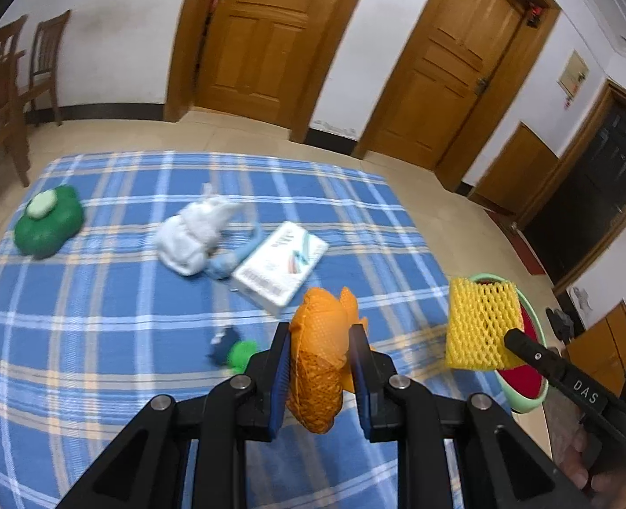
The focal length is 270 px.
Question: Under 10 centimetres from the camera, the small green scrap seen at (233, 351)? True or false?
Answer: false

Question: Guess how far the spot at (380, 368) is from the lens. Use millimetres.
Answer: 82 millimetres

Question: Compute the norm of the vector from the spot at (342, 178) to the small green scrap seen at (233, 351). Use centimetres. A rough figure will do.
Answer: 31 centimetres

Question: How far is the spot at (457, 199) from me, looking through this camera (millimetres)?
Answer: 2013 millimetres

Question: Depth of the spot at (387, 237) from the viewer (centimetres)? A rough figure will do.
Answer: 34 centimetres

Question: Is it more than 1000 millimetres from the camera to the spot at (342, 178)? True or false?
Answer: false

